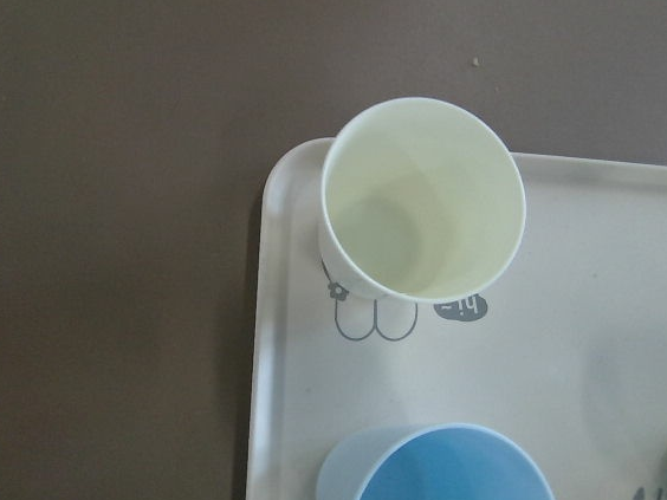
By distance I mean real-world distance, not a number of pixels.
How far apart, point to point, are the point at <303, 475> and the point at <460, 122>? A rough figure will do. Reply in plain English.

Taking depth into account, the point at <303, 475> and the point at <460, 122> are 17 cm apart.

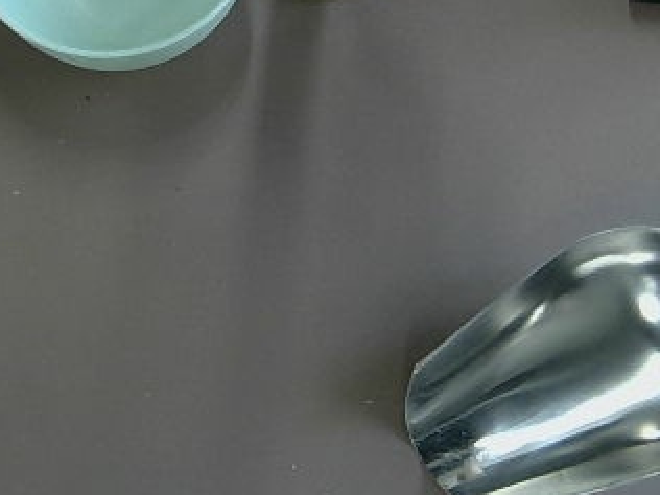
How far apart, point to point, are the point at <485, 481> and the point at <174, 128>? A rough figure will do. Reply in plain English.

Taking depth into account, the point at <485, 481> and the point at <174, 128> are 21 cm apart.

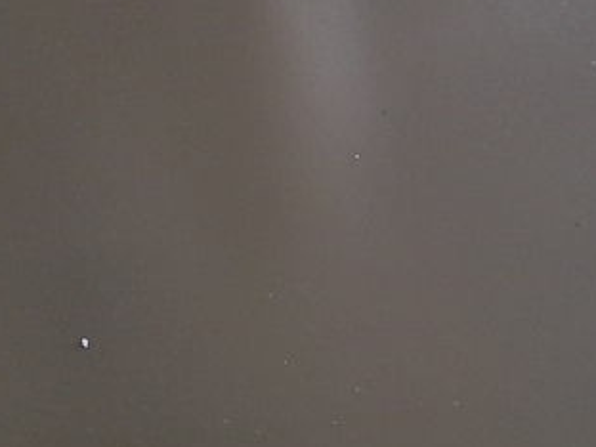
How far apart, point to point, are the point at <184, 262> and the point at <472, 16>? A rough figure will do. Reply in plain English.

Taking depth into account, the point at <184, 262> and the point at <472, 16> are 17 cm apart.

